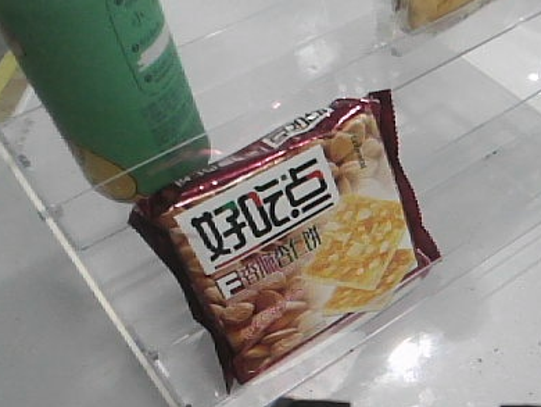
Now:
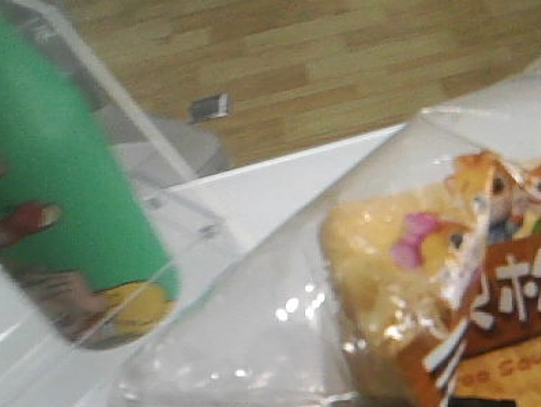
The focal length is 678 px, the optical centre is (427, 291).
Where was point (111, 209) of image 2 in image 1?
out of view
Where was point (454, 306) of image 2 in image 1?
out of view
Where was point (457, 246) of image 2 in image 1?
out of view
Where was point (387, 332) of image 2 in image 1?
out of view
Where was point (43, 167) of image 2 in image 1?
out of view
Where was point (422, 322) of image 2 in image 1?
out of view
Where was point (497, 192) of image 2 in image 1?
out of view
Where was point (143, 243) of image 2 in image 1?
out of view
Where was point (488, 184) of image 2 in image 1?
out of view
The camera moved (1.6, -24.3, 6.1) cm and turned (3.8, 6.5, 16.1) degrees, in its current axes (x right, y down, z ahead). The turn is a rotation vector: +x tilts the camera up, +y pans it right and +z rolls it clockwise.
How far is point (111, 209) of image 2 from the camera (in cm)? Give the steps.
In image 1: out of view, so can't triangulate
Depth: about 29.5 cm
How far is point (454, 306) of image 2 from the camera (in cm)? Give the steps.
In image 1: out of view, so can't triangulate
Depth: about 10.2 cm
